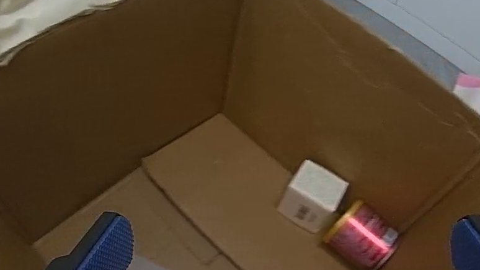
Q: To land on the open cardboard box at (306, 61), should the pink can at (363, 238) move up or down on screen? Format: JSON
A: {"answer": "up"}
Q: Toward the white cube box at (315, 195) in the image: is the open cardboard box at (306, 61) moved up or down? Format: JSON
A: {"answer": "down"}
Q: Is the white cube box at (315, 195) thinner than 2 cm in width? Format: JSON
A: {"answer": false}
